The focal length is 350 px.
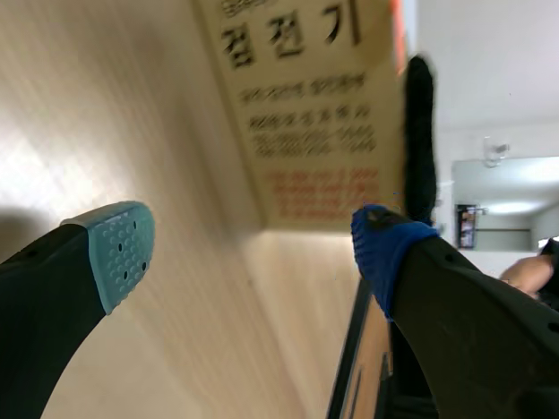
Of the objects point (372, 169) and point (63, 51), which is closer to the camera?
point (63, 51)

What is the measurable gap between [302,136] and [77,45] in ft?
0.38

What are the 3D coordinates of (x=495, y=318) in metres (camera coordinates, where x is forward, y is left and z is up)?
(0.069, -0.043, -0.022)

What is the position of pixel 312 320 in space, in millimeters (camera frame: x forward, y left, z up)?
(348, -32, -111)

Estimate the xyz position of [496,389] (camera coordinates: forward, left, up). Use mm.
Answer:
(69, -43, -36)

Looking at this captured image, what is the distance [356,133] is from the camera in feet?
0.61

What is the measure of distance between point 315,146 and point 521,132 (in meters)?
2.42

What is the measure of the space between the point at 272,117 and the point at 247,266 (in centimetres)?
10.0

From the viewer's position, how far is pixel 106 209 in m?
0.11

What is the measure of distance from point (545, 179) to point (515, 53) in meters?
1.14

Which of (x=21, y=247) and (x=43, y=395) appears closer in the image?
(x=43, y=395)

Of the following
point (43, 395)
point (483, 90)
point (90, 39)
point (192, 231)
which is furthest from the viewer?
point (483, 90)

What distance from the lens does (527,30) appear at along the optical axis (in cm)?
132.1

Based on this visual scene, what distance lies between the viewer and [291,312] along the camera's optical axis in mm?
304

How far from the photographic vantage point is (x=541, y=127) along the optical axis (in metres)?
2.04

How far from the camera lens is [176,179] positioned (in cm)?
17.6

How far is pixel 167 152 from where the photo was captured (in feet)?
0.56

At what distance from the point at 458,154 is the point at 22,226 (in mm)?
2518

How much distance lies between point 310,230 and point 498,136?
7.838 ft

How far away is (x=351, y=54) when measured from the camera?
6.54 inches

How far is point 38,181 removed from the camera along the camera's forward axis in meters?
0.12

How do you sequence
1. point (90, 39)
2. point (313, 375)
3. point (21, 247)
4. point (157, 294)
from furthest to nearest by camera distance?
point (313, 375), point (157, 294), point (90, 39), point (21, 247)

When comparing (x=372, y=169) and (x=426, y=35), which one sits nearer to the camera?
(x=372, y=169)
